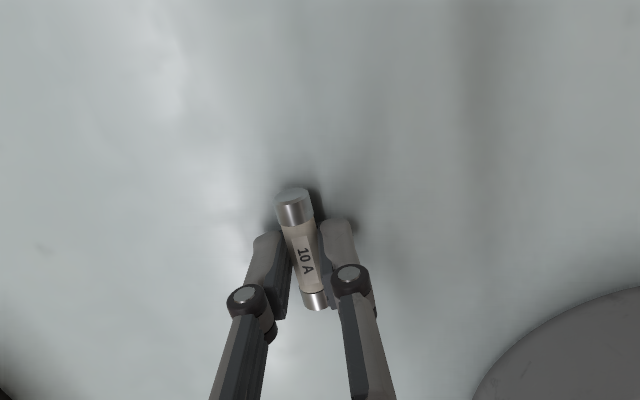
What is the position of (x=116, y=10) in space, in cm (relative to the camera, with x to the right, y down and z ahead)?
(-6.5, -6.1, 11.0)

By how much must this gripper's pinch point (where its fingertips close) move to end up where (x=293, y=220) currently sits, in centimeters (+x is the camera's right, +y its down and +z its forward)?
(-0.4, -1.6, -0.3)

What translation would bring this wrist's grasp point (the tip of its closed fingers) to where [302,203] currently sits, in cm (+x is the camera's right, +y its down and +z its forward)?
(0.0, -2.2, -0.4)

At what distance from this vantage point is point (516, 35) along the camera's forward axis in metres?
0.116

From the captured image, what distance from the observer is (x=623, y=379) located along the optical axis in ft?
0.434

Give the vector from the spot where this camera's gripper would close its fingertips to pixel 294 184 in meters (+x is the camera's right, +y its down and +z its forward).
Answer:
(-0.004, -0.030, 0.008)

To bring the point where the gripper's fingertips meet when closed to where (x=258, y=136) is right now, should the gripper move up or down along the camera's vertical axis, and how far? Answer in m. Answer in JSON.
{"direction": "up", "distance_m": 0.047}

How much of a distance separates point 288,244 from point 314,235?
0.011m

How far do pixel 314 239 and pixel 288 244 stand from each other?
10 mm

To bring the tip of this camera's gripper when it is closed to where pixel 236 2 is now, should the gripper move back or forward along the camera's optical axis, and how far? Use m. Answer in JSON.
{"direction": "back", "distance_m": 0.018}

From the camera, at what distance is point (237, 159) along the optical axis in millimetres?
131

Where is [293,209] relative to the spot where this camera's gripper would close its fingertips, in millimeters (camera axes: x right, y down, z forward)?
(-4, -20, -5)

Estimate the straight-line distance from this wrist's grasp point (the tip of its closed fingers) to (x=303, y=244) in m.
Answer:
0.007

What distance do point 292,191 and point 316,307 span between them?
0.050 meters

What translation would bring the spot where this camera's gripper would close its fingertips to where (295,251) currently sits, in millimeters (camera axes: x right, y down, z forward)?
(-3, -4, 2)

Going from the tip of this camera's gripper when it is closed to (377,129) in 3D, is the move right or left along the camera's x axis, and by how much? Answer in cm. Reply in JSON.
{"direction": "right", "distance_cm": 2.7}

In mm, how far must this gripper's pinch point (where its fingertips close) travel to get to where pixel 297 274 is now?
12

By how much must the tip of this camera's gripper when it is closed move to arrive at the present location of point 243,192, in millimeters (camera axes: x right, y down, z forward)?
(-25, -27, 9)

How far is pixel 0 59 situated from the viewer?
0.376ft

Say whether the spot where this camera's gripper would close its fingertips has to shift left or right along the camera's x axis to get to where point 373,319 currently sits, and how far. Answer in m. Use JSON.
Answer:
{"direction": "right", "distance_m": 0.020}
